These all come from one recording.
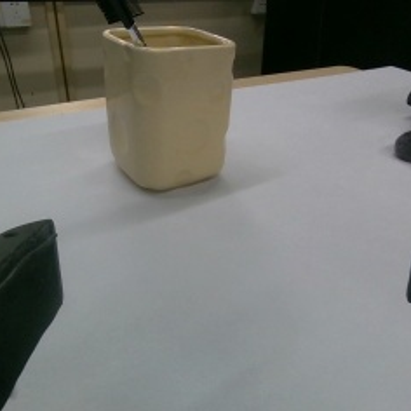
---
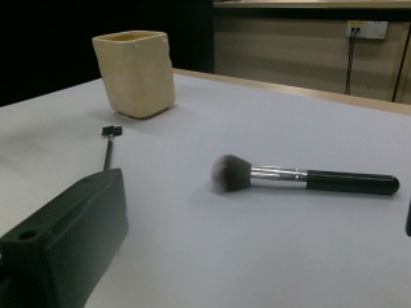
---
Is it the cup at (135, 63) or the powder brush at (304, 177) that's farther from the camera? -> The cup
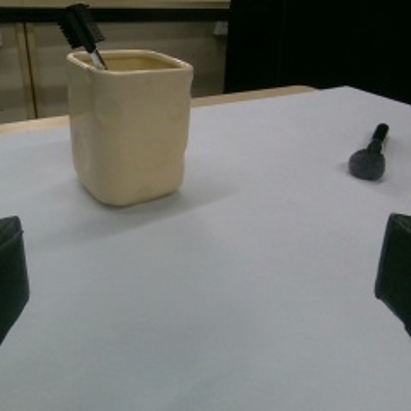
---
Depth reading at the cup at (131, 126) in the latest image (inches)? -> 10.5 inches
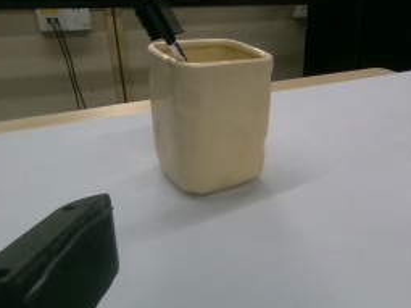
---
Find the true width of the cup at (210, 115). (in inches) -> 3.6 inches
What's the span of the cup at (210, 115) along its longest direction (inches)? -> 5.3 inches
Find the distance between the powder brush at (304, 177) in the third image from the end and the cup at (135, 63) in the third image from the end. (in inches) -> 10.5 inches
